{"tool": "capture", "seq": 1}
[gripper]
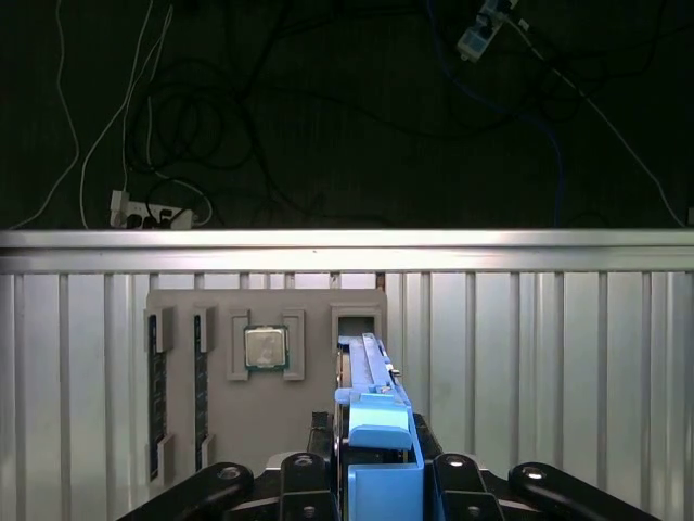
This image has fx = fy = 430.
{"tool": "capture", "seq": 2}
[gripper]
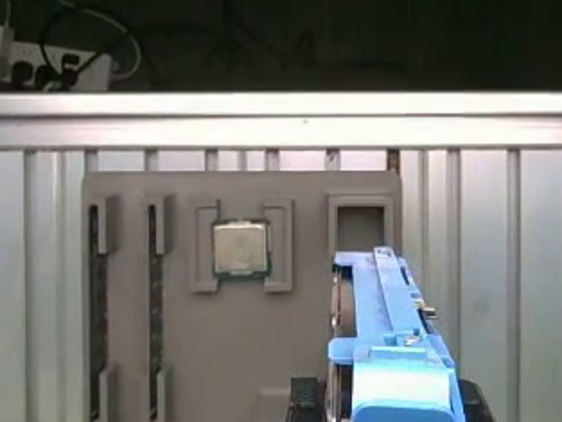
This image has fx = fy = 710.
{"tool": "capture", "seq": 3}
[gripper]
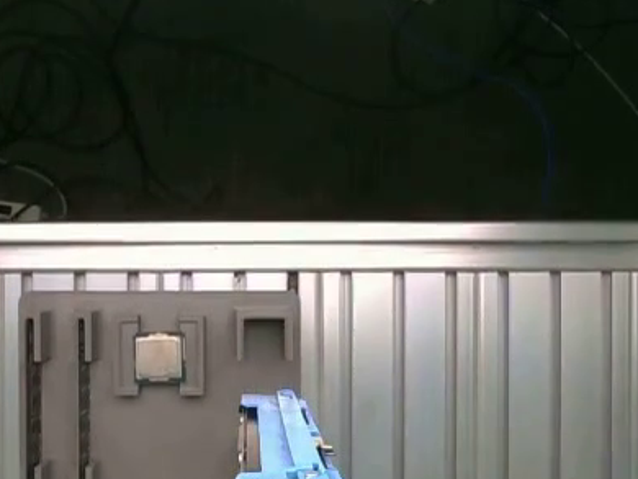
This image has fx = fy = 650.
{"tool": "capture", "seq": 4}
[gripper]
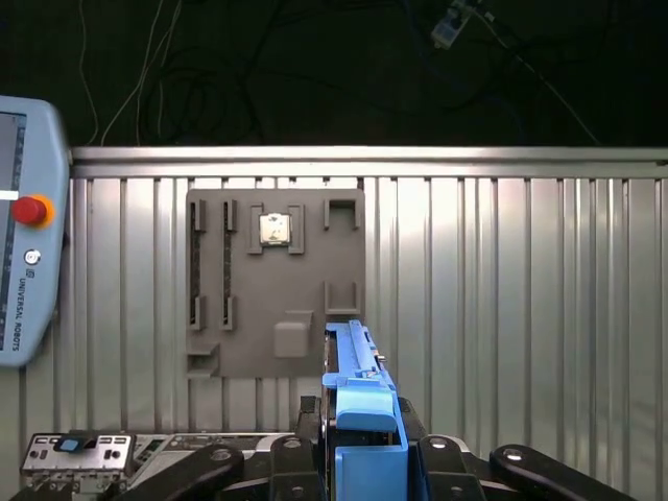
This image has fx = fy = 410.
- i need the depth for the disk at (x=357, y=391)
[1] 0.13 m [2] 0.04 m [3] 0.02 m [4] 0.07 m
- 1
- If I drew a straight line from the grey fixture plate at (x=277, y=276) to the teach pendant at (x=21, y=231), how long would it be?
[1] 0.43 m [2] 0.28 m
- 2
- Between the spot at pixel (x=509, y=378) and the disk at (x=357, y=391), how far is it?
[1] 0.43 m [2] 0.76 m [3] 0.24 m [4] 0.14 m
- 1
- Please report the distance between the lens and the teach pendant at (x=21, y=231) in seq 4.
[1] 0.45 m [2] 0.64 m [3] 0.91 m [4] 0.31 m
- 1
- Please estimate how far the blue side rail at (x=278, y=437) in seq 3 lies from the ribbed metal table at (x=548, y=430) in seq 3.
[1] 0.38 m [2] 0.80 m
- 1
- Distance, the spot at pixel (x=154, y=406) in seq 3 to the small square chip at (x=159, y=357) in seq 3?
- 0.04 m.
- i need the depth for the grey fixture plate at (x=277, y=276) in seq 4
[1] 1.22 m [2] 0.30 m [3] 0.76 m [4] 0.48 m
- 4
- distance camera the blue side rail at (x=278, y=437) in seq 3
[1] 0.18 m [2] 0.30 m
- 1
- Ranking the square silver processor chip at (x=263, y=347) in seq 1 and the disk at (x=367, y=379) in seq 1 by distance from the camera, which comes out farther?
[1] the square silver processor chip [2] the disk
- 1
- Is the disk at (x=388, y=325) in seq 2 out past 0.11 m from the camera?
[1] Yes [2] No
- 1
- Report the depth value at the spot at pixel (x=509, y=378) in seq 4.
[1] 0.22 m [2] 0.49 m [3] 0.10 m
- 2
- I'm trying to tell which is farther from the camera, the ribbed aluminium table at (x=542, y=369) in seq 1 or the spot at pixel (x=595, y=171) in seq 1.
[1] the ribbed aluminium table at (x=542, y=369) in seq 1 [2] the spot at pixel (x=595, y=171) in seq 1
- 2
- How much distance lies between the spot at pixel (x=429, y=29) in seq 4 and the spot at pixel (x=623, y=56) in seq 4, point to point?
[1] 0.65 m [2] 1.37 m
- 1
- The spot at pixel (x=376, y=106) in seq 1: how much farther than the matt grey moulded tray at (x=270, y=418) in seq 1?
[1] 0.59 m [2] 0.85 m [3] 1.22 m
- 2
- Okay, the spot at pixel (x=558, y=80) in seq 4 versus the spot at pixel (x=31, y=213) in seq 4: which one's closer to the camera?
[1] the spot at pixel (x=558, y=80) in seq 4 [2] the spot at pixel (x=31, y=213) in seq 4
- 2
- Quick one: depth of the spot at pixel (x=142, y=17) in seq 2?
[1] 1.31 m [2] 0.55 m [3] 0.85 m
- 1
